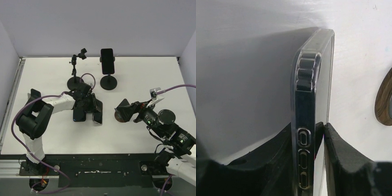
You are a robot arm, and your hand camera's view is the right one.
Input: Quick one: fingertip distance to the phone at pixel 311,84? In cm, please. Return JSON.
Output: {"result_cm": 8.1}
